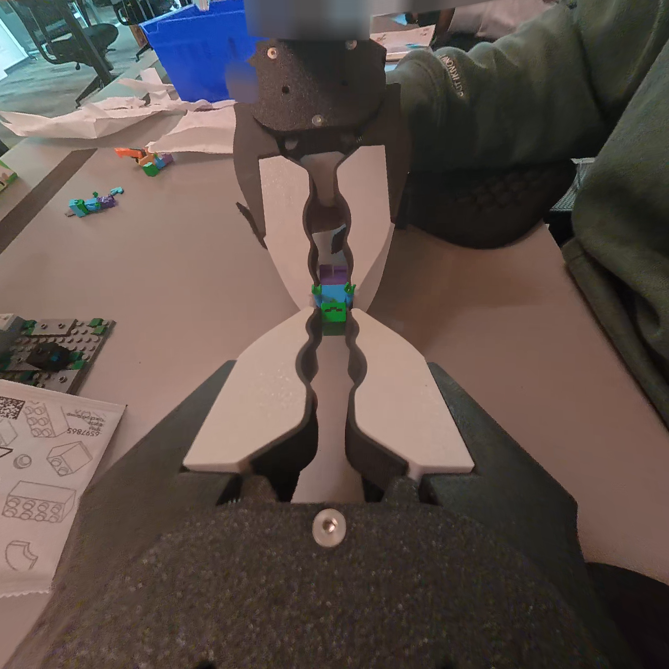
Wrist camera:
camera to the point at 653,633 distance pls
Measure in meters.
0.10
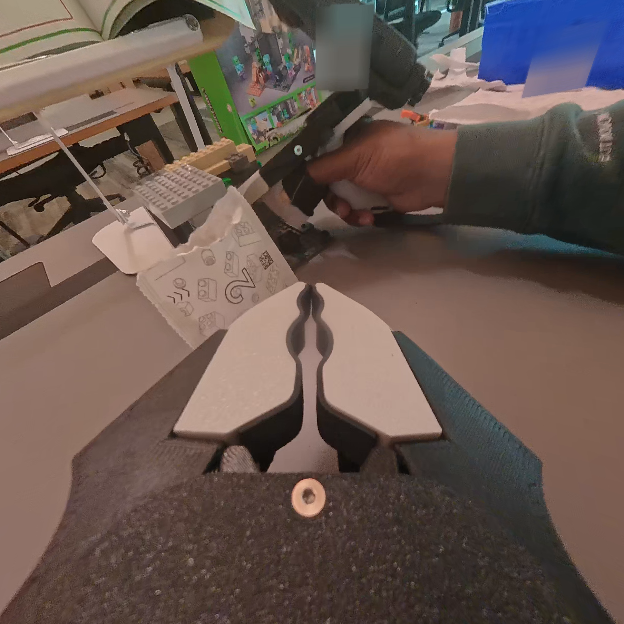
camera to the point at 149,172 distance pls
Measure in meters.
2.31
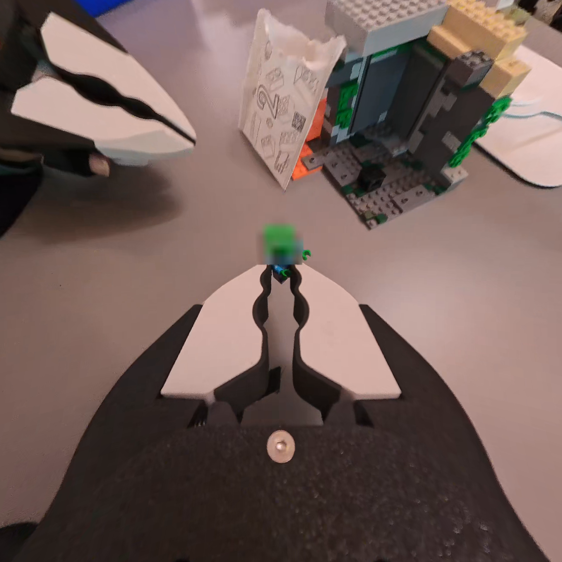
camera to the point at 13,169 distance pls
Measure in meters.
0.19
